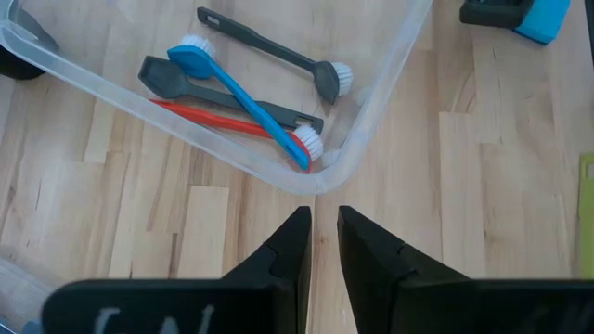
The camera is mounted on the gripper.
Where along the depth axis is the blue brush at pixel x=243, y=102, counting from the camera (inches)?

12 inches

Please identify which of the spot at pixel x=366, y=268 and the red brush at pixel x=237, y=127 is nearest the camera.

the spot at pixel x=366, y=268

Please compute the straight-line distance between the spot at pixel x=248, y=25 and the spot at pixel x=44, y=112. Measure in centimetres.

25 centimetres

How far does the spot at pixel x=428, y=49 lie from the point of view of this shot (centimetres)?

37 centimetres

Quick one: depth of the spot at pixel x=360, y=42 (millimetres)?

364 millimetres

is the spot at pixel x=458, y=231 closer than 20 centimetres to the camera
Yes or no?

no

